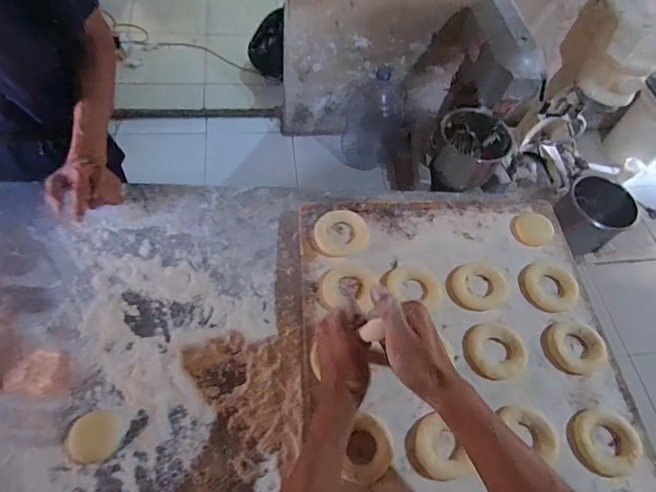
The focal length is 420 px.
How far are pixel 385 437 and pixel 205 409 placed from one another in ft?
0.75

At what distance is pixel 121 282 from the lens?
614 mm

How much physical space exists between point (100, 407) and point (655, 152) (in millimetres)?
2449

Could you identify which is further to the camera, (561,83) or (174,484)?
(561,83)

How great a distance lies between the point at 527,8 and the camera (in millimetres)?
1628

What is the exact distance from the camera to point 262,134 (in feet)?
6.62

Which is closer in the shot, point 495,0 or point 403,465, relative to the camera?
point 403,465

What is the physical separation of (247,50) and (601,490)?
2.23 metres

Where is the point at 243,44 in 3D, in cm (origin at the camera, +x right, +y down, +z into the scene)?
(-44.6, -106.0, 223.5)

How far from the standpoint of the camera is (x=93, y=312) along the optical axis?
586mm

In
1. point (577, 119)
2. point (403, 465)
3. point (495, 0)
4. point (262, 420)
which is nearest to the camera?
point (403, 465)

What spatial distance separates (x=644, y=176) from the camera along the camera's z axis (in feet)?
6.74

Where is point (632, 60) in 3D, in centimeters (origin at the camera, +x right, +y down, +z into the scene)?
(96.8, -59.1, 134.7)

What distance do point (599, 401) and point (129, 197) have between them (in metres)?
0.74

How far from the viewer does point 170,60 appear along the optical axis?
2.13 metres

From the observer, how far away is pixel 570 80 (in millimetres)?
1630

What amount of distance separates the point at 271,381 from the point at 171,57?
81.48 inches

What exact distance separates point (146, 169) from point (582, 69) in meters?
1.70

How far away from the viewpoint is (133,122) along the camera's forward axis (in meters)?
1.87

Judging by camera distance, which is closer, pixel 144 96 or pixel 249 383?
pixel 249 383

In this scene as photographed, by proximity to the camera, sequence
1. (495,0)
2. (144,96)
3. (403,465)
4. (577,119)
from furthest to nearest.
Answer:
(144,96)
(577,119)
(495,0)
(403,465)

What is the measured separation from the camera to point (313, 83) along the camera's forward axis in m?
1.77

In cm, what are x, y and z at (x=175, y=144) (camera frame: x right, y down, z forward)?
(-67.4, -44.6, 187.0)
